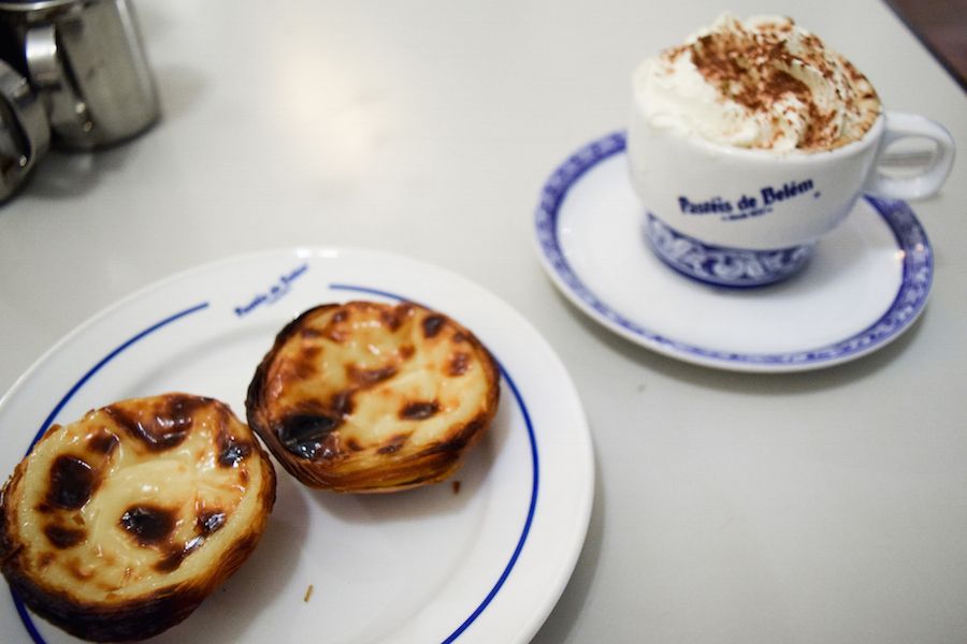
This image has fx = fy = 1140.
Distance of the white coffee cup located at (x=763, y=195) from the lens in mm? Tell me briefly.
Looks like 393 millimetres.

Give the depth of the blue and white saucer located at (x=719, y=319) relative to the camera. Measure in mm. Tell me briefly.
Its depth is about 421 millimetres.

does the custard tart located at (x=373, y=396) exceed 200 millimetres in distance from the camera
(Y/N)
Y

